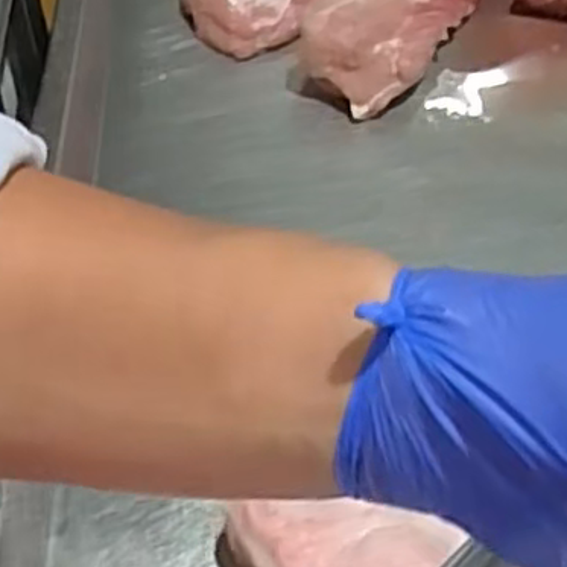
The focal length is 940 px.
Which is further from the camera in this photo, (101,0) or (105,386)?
(101,0)

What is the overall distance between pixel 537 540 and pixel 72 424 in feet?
0.369

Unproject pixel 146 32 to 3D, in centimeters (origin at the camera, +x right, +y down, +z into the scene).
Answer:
(-12.9, -23.6, 86.8)

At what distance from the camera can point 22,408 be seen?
23.8 cm

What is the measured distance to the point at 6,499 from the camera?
21.86 inches

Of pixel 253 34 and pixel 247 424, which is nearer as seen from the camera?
pixel 247 424

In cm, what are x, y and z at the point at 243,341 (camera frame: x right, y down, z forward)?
(-0.9, 1.3, 22.5)

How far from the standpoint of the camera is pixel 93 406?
23.6 cm

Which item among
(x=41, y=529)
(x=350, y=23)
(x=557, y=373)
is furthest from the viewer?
(x=350, y=23)

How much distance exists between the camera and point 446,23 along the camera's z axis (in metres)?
0.837

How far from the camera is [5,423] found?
0.795 feet

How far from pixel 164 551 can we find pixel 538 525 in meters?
0.378

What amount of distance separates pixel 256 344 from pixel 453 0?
71.2 cm

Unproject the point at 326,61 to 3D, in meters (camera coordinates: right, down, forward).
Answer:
(0.036, -0.187, 0.779)

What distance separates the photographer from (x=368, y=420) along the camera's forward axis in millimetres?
218

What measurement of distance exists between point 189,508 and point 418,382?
1.253 ft

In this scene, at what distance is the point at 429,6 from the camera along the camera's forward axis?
2.726ft

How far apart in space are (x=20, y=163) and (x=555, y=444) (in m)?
0.154

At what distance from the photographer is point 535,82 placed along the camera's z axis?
85.6 centimetres

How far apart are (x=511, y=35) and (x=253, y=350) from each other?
2.492 feet

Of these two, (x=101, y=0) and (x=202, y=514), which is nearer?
(x=202, y=514)

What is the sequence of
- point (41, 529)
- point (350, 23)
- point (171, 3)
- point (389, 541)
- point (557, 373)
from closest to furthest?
point (557, 373) → point (389, 541) → point (41, 529) → point (350, 23) → point (171, 3)

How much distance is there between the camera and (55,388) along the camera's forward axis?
23.5 centimetres
